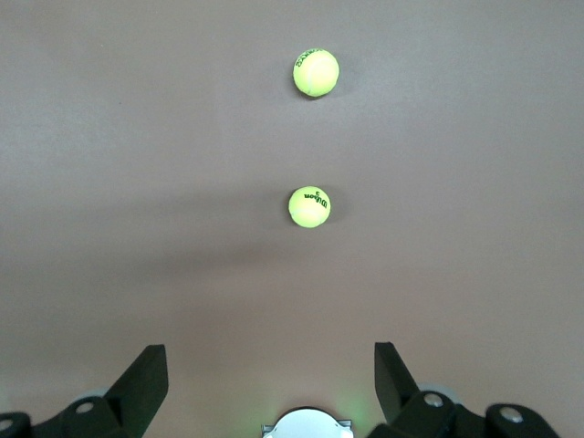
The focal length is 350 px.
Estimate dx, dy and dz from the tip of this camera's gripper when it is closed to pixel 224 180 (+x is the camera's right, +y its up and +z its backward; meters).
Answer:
(-0.108, 0.129, -0.446)

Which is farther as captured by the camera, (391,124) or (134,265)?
(134,265)

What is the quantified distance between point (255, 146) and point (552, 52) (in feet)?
1.631

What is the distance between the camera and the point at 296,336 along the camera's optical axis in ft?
2.232

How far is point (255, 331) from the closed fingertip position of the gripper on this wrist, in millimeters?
541

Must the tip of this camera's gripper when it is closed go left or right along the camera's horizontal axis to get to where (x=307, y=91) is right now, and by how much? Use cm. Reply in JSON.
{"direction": "right", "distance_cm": 3.0}

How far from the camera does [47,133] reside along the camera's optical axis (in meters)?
0.593

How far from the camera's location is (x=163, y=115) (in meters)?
0.585

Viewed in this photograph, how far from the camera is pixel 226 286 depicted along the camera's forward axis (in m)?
0.656

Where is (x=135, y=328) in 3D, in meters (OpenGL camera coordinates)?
(-0.307, -0.209, -0.680)

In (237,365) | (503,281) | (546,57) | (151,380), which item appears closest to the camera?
(151,380)

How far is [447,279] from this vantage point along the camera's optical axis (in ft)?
2.127

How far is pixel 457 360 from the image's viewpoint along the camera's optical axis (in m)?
0.689

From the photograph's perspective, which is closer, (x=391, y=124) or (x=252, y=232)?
(x=391, y=124)

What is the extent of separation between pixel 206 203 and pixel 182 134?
0.404ft

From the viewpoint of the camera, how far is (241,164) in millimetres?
603

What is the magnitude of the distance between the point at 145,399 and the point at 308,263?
52.3cm

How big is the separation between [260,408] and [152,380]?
0.671 m

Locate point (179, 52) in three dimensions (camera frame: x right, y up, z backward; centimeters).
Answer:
(-18.4, 26.9, -56.1)

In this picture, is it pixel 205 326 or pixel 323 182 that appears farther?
pixel 205 326

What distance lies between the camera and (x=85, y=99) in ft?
1.901

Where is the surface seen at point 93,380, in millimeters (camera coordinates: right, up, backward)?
(-408, -327, -711)

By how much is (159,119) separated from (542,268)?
0.728 meters

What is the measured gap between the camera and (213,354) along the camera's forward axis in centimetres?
69.2

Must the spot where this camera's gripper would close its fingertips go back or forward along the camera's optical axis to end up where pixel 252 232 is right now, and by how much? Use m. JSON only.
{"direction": "forward", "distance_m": 0.467}

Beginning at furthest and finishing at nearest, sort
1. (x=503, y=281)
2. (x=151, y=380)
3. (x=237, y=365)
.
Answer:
1. (x=237, y=365)
2. (x=503, y=281)
3. (x=151, y=380)

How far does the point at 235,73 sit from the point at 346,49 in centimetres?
18.0
